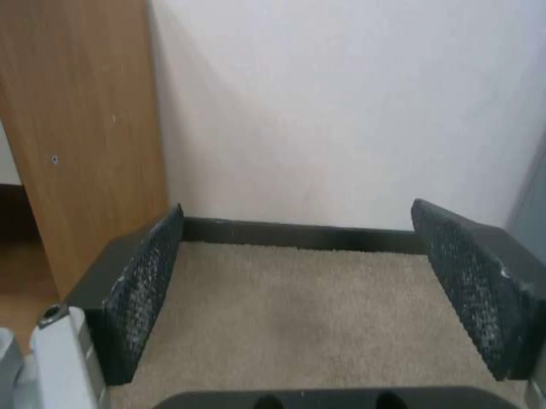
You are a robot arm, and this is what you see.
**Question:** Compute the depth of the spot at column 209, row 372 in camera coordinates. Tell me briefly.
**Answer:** Approximately 476 millimeters.

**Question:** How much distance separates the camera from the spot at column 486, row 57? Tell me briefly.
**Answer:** Its depth is about 552 millimeters.

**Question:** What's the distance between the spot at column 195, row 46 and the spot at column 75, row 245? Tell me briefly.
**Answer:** Close to 346 millimeters.

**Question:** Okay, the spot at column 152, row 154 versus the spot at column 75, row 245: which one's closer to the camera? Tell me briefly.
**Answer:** That would be the spot at column 75, row 245.

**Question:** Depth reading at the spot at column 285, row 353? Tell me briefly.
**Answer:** About 518 millimeters.

